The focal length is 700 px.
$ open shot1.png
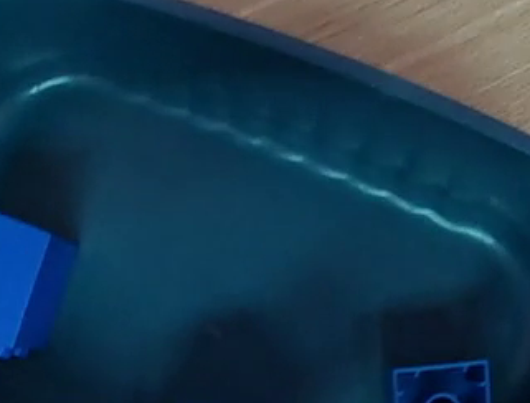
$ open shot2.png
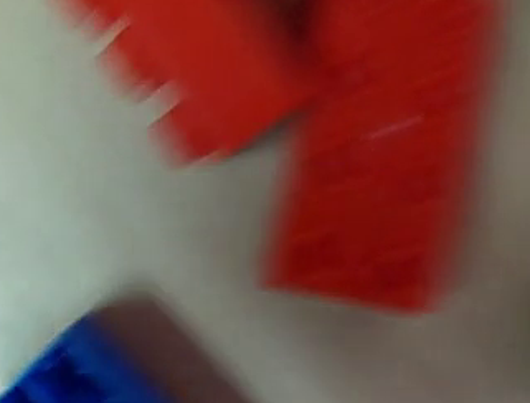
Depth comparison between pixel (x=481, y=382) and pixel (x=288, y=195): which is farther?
pixel (x=481, y=382)
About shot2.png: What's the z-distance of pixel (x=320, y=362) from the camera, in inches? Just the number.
5.7
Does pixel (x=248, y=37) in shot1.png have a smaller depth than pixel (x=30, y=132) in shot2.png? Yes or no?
no
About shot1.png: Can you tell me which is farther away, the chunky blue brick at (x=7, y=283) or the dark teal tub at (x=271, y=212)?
dark teal tub
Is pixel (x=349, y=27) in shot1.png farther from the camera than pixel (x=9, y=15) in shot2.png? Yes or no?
yes
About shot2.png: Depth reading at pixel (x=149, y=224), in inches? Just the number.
5.6
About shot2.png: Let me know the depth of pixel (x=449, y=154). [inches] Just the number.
4.9
